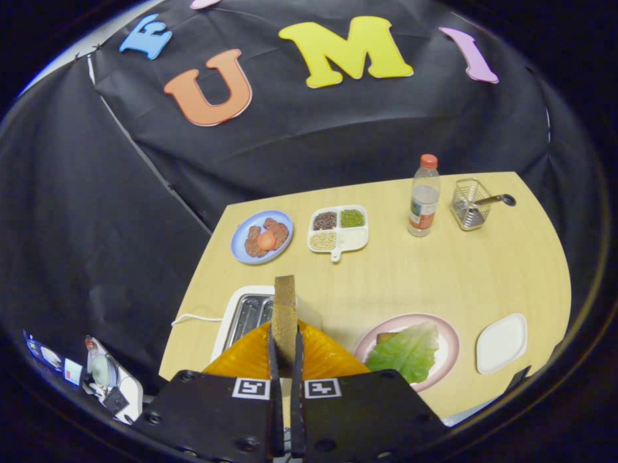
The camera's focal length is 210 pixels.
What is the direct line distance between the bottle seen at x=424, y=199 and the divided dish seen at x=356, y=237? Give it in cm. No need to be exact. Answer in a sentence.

The distance is about 20 cm.

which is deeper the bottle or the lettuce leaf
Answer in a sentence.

The bottle, it's more distant.

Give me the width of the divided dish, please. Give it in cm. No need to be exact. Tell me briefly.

16 cm

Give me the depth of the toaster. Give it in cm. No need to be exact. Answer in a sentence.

The camera is 32 cm from the toaster.

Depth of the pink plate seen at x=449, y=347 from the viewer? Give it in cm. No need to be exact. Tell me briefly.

25 cm, roughly.

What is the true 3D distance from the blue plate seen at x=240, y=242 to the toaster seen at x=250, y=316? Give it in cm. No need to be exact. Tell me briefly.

About 35 cm, straight-line.

